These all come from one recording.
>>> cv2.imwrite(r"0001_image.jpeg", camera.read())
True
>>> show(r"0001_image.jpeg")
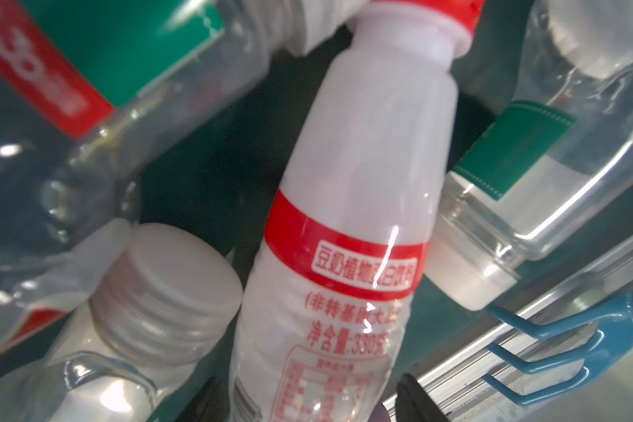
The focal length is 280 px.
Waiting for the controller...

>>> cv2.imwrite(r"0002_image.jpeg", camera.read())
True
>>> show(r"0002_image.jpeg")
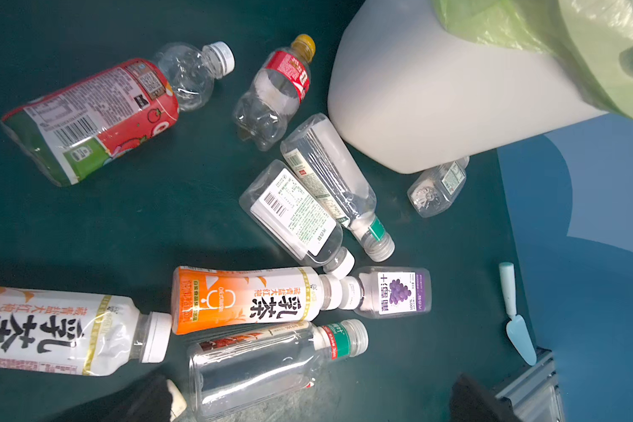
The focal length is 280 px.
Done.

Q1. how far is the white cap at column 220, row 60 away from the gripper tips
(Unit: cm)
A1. 31.6

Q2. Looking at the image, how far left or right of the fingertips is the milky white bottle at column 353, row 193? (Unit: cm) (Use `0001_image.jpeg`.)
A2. 1.1 right

